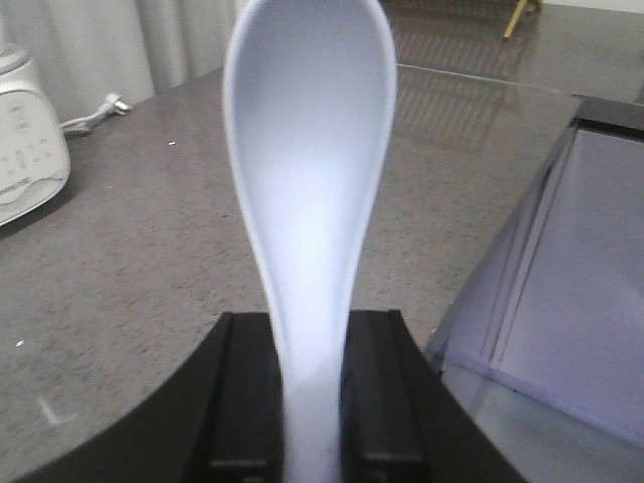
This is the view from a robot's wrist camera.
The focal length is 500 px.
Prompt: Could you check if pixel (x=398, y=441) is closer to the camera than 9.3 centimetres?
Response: Yes.

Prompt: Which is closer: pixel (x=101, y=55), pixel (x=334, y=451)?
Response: pixel (x=334, y=451)

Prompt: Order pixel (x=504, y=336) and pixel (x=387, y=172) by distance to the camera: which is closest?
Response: pixel (x=387, y=172)

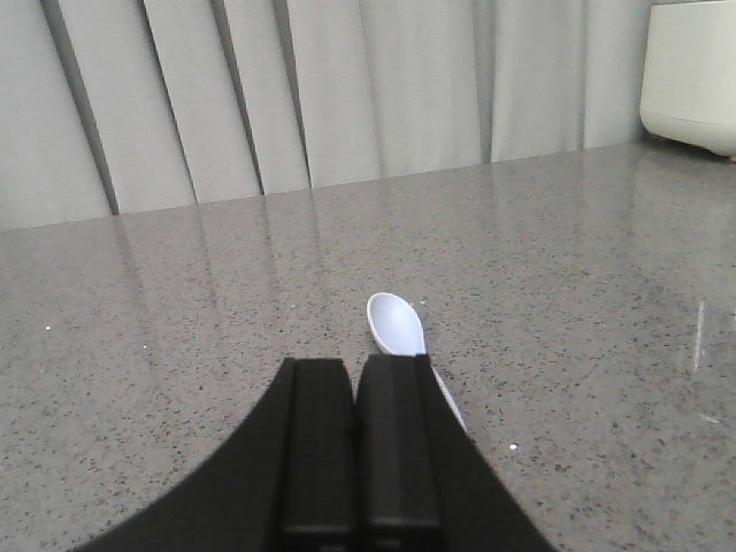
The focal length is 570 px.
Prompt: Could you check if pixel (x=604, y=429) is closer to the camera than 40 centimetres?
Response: Yes.

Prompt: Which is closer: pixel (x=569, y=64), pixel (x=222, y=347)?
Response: pixel (x=222, y=347)

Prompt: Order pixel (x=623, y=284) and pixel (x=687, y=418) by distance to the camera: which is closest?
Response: pixel (x=687, y=418)

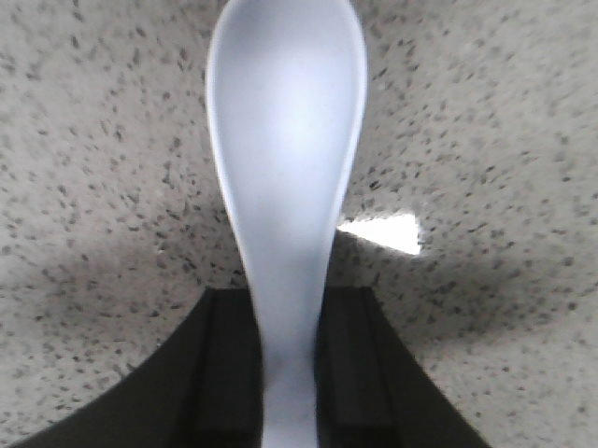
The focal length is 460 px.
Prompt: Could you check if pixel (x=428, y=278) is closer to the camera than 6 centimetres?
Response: No.

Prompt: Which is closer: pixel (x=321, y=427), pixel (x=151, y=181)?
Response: pixel (x=321, y=427)

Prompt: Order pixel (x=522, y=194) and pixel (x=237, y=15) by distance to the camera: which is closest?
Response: pixel (x=237, y=15)

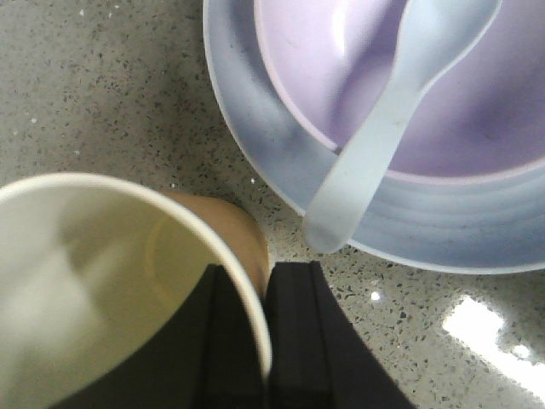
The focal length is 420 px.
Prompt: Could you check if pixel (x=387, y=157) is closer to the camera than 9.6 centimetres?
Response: No.

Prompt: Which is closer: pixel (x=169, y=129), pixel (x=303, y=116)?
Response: pixel (x=303, y=116)

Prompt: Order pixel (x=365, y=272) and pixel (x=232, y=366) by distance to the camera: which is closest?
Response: pixel (x=232, y=366)

